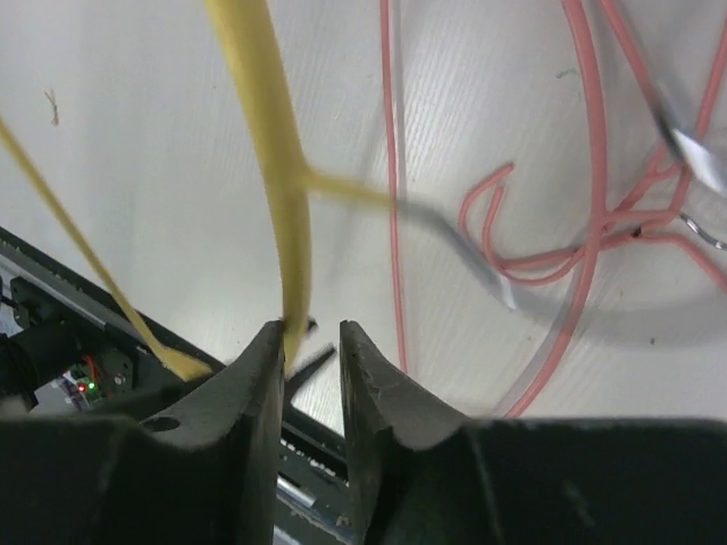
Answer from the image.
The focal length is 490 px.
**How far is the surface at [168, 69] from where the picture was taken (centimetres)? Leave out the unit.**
34.8

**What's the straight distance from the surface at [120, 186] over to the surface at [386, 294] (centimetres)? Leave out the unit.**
25.5

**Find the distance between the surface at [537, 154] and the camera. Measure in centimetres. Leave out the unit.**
27.3

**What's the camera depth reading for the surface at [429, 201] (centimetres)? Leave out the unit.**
30.6

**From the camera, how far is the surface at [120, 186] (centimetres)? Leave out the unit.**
41.2

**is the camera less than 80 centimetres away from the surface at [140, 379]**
Yes.

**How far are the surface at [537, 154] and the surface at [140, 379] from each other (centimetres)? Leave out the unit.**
43.9

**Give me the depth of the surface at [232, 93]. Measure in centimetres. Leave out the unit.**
33.4

